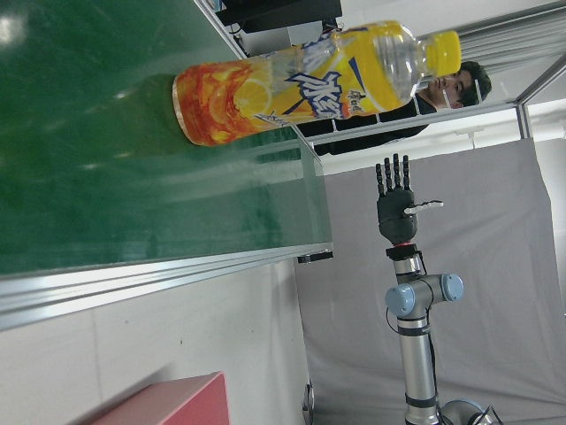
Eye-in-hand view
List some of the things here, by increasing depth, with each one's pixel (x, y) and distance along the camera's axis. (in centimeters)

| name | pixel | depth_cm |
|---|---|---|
| yellow iced tea bottle | [370, 69] | 28.0 |
| red box | [201, 400] | 52.0 |
| gray curtain | [502, 345] | 142.7 |
| gray curtain | [513, 41] | 238.2 |

